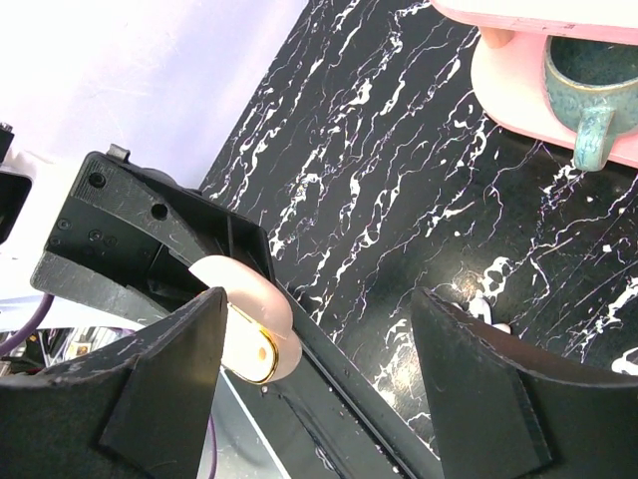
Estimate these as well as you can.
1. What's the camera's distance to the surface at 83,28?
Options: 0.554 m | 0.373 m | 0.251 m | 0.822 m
0.554 m
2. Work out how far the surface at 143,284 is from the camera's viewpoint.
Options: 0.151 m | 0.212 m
0.212 m
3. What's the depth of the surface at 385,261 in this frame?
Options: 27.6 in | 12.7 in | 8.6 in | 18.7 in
18.7 in
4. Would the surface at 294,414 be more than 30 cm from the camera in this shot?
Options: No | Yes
Yes
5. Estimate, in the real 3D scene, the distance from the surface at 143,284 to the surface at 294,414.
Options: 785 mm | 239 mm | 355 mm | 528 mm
355 mm
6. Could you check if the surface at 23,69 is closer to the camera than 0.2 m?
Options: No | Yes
No
